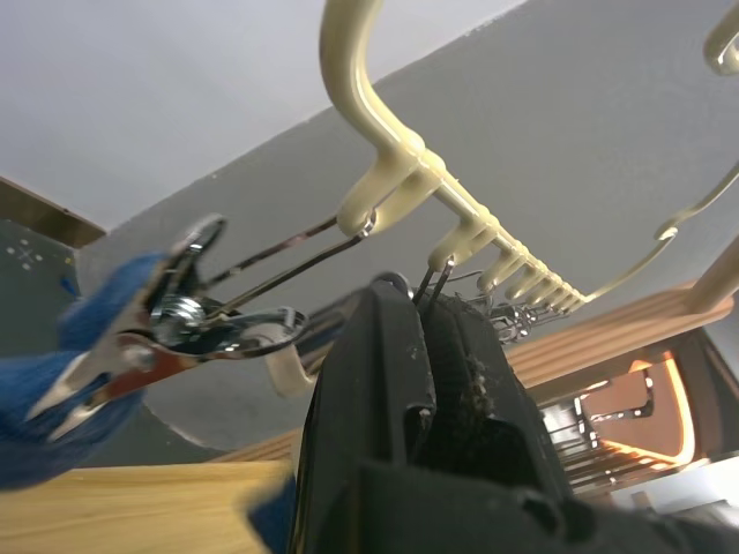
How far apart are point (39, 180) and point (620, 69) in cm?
107.6

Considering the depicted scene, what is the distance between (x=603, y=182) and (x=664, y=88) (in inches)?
6.73

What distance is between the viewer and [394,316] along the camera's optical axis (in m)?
0.074

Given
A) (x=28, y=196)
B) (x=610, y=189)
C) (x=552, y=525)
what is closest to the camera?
(x=552, y=525)

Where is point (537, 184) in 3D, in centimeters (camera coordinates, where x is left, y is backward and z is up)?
(-26.4, -70.2, 14.4)

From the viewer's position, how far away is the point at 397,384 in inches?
2.49

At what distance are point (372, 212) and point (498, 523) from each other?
0.076 meters

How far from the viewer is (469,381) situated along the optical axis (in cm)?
6.8

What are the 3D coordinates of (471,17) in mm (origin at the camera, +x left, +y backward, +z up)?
(-191, -824, 475)

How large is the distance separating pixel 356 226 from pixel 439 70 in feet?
2.561

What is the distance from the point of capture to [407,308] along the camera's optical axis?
0.077m

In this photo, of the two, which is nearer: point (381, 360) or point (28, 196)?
point (381, 360)

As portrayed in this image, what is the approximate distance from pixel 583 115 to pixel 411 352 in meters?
0.764

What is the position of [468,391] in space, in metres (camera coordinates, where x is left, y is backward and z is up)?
(-0.015, -0.067, -0.017)

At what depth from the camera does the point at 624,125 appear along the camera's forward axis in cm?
67.9

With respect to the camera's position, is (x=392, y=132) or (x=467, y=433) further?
(x=392, y=132)

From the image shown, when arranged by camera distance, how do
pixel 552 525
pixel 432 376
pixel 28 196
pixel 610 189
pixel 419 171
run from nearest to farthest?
pixel 552 525, pixel 432 376, pixel 419 171, pixel 610 189, pixel 28 196

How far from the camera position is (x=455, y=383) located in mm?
69

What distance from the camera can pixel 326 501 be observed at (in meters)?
0.060

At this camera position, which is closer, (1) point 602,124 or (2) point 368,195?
(2) point 368,195

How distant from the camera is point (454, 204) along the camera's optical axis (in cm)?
11.5

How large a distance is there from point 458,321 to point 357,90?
0.050 meters

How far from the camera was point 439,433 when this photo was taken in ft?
0.218
